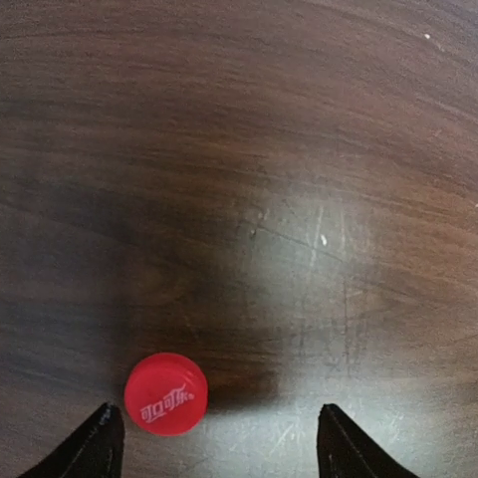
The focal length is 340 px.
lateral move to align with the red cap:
left: 2 cm
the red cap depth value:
11 cm
